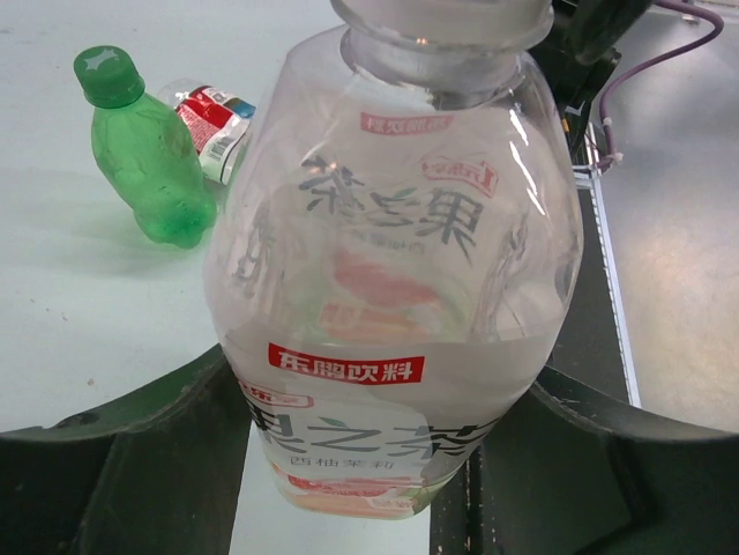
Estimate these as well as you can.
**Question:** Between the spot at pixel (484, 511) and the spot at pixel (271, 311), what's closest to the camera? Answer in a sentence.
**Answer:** The closer one is the spot at pixel (271, 311).

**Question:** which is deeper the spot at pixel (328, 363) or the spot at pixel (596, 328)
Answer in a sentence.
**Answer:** The more distant is the spot at pixel (596, 328).

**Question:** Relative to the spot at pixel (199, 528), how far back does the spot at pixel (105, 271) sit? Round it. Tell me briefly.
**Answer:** Roughly 27 cm farther from the camera.

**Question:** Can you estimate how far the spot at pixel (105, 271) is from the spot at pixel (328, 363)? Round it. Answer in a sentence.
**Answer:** The distance is about 35 cm.

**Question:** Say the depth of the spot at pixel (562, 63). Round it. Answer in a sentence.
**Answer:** The spot at pixel (562, 63) sits about 33 cm away.

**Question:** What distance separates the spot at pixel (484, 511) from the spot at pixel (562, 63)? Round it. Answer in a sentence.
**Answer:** The distance is about 32 cm.

